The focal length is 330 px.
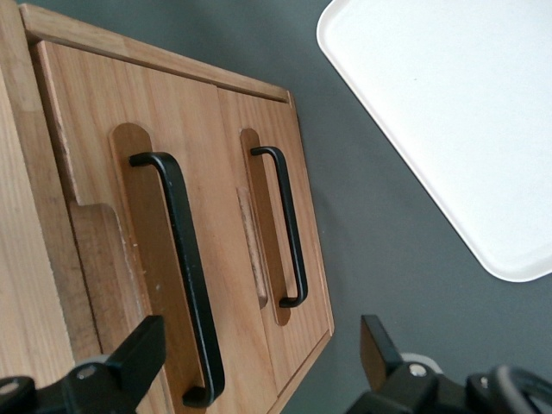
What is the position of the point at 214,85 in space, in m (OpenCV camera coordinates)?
(-0.060, -0.111, 0.304)

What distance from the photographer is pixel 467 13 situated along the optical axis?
1.118 ft

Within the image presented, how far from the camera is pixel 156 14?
0.540m

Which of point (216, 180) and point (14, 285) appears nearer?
point (14, 285)

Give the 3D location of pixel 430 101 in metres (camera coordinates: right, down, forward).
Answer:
(0.168, -0.119, 0.370)

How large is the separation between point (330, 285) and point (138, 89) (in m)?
0.355

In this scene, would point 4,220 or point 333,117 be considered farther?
point 333,117

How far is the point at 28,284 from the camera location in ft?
0.592

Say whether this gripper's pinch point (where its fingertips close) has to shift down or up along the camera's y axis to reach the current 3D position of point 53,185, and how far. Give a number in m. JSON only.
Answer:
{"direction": "up", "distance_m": 0.064}

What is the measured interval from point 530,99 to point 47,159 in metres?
0.410

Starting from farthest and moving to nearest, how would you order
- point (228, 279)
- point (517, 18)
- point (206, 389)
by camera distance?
point (517, 18) > point (228, 279) > point (206, 389)

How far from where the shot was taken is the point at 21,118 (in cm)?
16.4

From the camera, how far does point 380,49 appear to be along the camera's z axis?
0.386 m

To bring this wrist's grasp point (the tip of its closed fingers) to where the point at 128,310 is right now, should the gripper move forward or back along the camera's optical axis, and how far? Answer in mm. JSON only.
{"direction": "forward", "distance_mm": 48}

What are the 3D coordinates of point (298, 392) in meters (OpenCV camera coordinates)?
(0.030, 0.298, 0.532)

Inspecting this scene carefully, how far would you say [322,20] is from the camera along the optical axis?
40.8 cm

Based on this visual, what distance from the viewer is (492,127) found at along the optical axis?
1.135 ft

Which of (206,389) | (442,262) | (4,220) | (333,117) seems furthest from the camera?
(333,117)

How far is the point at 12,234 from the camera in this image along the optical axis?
0.180 metres

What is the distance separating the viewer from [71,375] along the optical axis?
0.096 m

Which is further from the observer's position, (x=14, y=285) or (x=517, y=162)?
(x=517, y=162)

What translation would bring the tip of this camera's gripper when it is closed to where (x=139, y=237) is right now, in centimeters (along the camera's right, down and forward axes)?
(-7.9, -3.4, 5.3)

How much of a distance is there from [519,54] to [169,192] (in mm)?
359

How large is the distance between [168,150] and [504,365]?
0.430 metres

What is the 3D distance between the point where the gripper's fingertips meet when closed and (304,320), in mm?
260

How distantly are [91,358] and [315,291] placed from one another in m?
0.298
